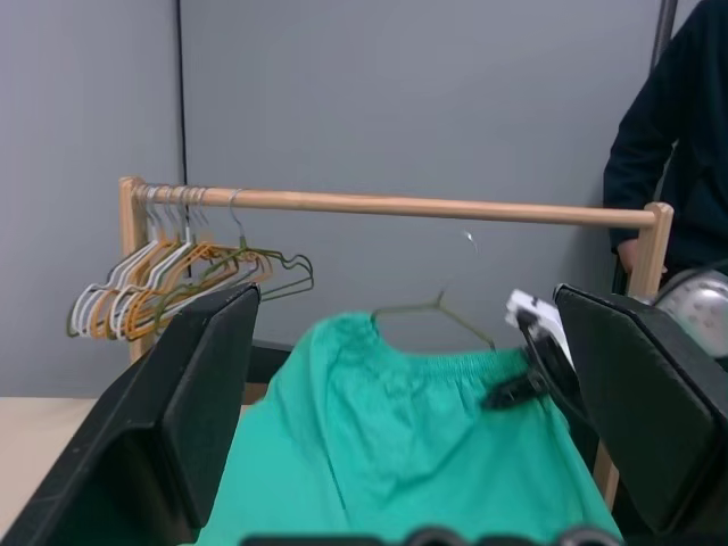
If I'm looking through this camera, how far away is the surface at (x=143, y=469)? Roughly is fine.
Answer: 61mm.
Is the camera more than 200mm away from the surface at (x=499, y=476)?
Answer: Yes.
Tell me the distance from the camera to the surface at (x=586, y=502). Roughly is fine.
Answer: 380mm.
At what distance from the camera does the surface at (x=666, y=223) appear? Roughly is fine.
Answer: 560mm.
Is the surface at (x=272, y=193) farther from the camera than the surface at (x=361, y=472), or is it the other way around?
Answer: The surface at (x=272, y=193).
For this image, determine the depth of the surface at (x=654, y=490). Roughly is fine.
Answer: 71mm.
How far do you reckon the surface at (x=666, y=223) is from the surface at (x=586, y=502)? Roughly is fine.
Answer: 370mm.
